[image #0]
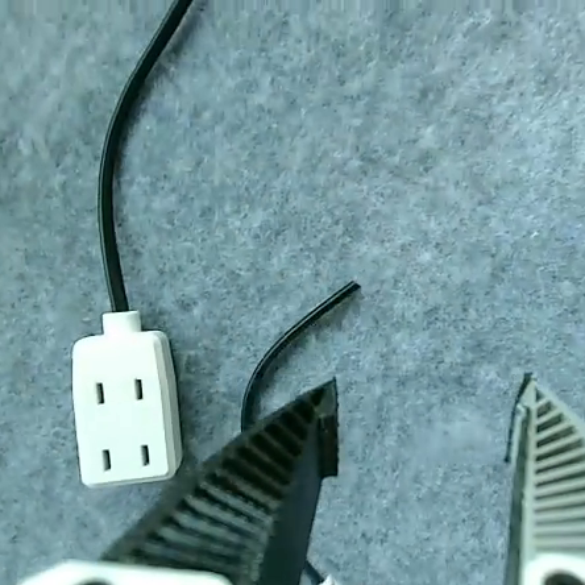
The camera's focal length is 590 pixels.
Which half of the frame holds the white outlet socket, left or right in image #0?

Left

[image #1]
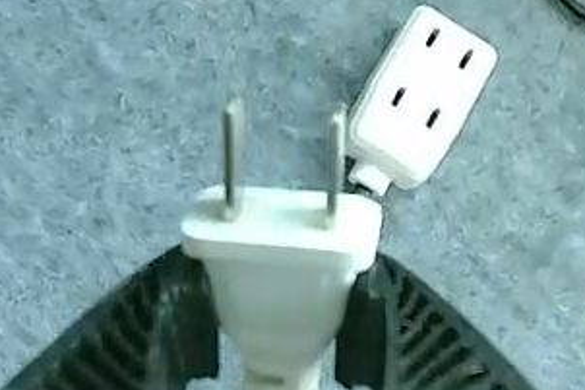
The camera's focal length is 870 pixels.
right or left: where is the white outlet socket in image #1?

Right

